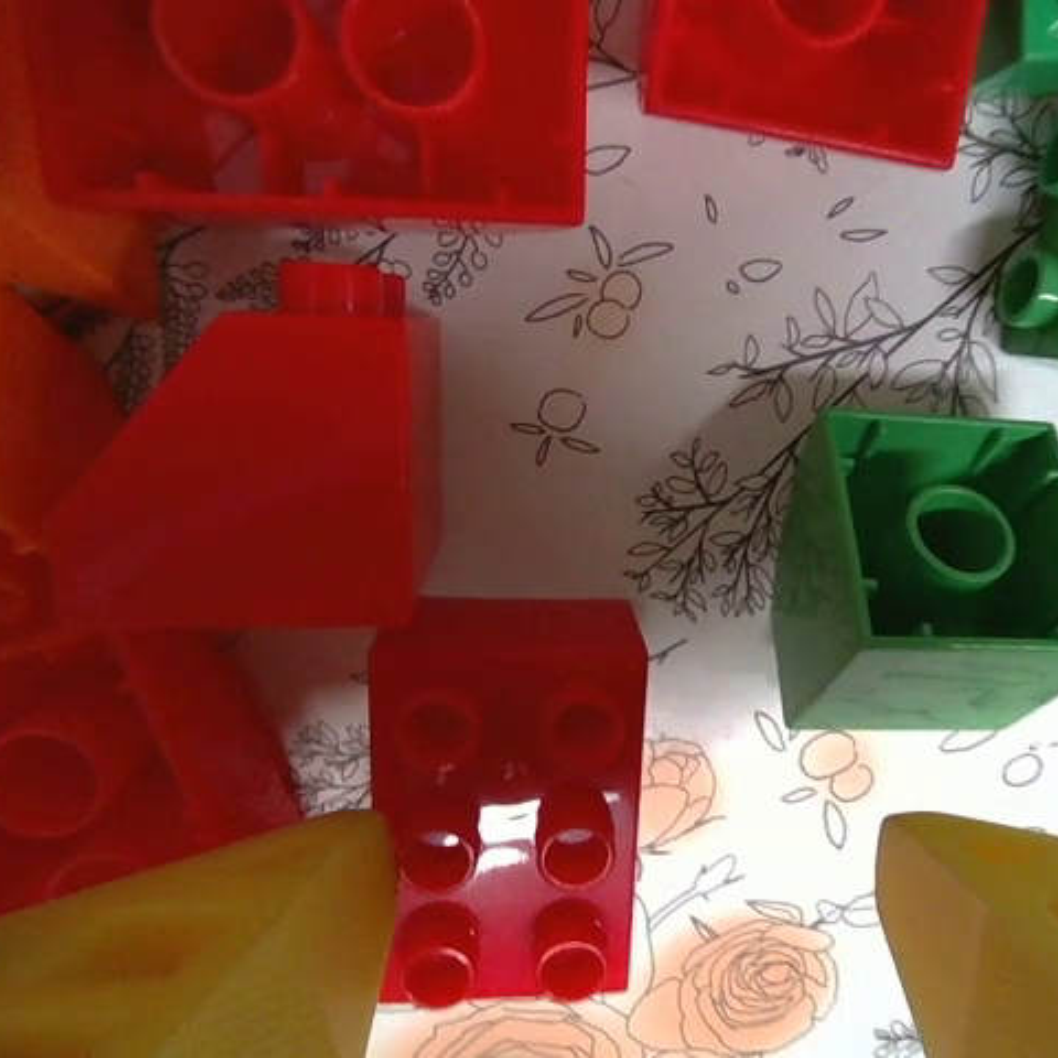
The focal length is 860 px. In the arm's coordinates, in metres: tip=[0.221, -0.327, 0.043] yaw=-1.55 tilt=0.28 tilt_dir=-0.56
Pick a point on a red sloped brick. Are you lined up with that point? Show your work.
Red sloped brick: at (267, 472)
Spot straight below the gripper: (651, 797)
Gap right in the image ≈ -0.036 m
Gap up in the image ≈ 0.043 m
Image right, in the arm's axes = (cos(yaw), sin(yaw)) = (cos(-1.55), sin(-1.55)) = (0.021, -1.000)
Image up, in the arm's axes = (-sin(yaw), cos(yaw)) = (1.000, 0.021)
Move = gap right * image right + gap up * image up = -0.036 * (0.021, -1.000) + 0.043 * (1.000, 0.021) = (0.042, 0.037) m
Target = tip + move = (0.221, -0.327) + (0.042, 0.037) = (0.263, -0.290) m
Length of the move = sqrt(0.042^2 + 0.037^2) = 0.056 m
Lined up (within 0.02 m)? 0.056 >= 0.02, so no
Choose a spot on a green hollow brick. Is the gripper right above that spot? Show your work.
Green hollow brick: at (951, 576)
Spot straight below the gripper: (651, 797)
Gap right in the image ≈ 0.034 m
Gap up in the image ≈ 0.027 m
Image right, in the arm's axes = (cos(yaw), sin(yaw)) = (cos(-1.55), sin(-1.55)) = (0.021, -1.000)
Image up, in the arm's axes = (-sin(yaw), cos(yaw)) = (1.000, 0.021)
Move = gap right * image right + gap up * image up = 0.034 * (0.021, -1.000) + 0.027 * (1.000, 0.021) = (0.028, -0.033) m
Target = tip + move = (0.221, -0.327) + (0.028, -0.033) = (0.249, -0.360) m
Length of the move = sqrt(0.028^2 + (-0.033)^2) = 0.043 m
Lined up (within 0.02 m)? 0.043 >= 0.02, so no
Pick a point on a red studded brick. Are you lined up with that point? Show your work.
Red studded brick: at (512, 825)
Spot straight below the gripper: (651, 797)
Gap right in the image ≈ -0.017 m
Gap up in the image ≈ -0.002 m
Image right, in the arm's axes = (cos(yaw), sin(yaw)) = (cos(-1.55), sin(-1.55)) = (0.021, -1.000)
Image up, in the arm's axes = (-sin(yaw), cos(yaw)) = (1.000, 0.021)
Move = gap right * image right + gap up * image up = -0.017 * (0.021, -1.000) + (-0.002) * (1.000, 0.021) = (-0.002, 0.017) m
Target = tip + move = (0.221, -0.327) + (-0.002, 0.017) = (0.219, -0.310) m
Length of the move = sqrt((-0.002)^2 + 0.017^2) = 0.017 m
Lined up (within 0.02 m)? 0.017 < 0.02, so yes
